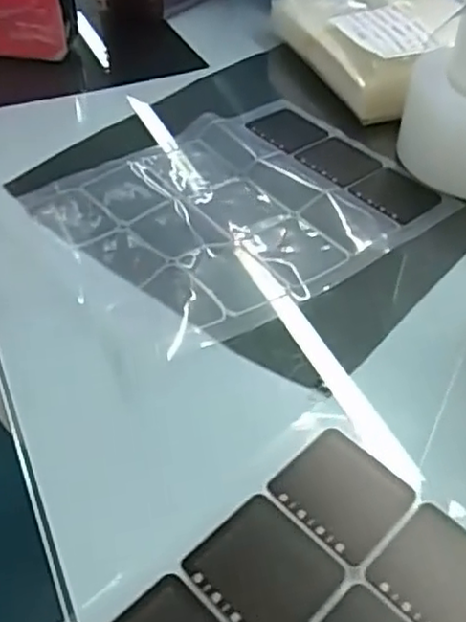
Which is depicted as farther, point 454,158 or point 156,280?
point 454,158

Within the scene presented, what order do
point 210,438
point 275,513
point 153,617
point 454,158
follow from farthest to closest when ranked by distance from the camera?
point 454,158 → point 210,438 → point 275,513 → point 153,617

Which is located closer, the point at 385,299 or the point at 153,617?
the point at 153,617

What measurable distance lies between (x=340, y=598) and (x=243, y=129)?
14.93 inches

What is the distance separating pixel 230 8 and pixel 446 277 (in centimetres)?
47.2

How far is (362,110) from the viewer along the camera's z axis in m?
0.557

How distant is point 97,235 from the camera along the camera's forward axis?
1.506 ft

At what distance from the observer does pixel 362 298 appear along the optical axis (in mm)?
423

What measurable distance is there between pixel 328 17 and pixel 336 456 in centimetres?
44.5

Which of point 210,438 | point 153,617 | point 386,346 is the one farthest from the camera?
point 386,346

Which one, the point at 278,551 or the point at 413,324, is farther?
the point at 413,324

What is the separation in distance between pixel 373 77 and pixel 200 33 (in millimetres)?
285

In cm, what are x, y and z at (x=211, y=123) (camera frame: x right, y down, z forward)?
(-1.6, -15.1, 54.4)

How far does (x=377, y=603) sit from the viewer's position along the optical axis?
291 mm

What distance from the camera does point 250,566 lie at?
30.0 cm

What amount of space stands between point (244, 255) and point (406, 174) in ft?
0.551

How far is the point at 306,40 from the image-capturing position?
613 millimetres

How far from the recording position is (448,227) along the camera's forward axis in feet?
1.551

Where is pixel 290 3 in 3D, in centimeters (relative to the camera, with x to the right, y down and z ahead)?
(5.8, -30.9, 66.4)

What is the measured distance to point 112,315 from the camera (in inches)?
16.47

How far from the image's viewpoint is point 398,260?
17.46 inches

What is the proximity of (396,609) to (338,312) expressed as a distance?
17.6cm

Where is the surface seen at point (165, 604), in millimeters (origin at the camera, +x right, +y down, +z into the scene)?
(-27, 120, 291)
